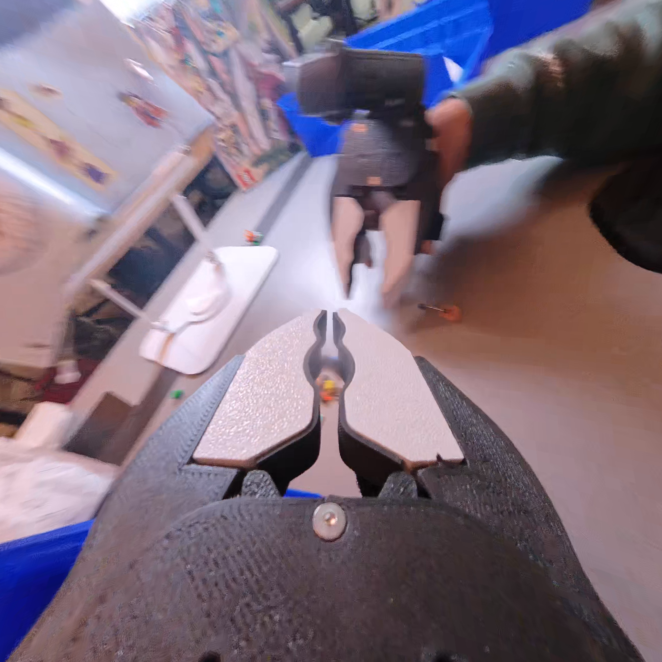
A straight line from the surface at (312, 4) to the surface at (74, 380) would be 3.32 meters long.
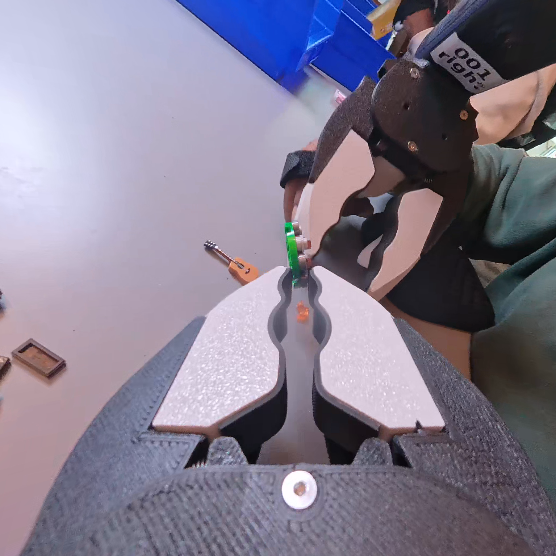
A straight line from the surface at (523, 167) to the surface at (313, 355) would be 0.38 meters long.
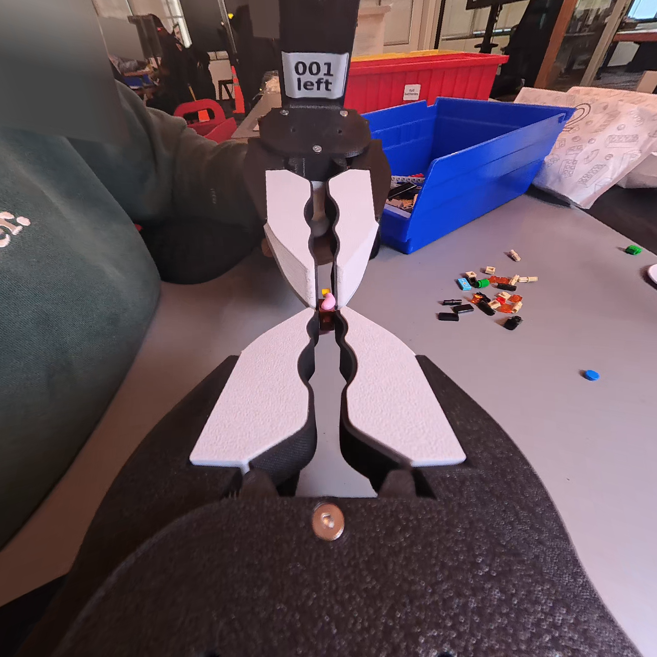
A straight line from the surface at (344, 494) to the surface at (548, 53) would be 3.94 meters long.
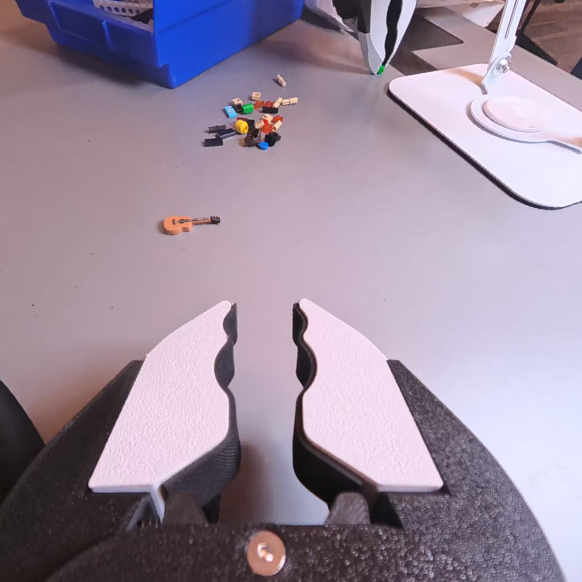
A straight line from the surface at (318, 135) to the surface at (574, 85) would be 0.33 meters long.
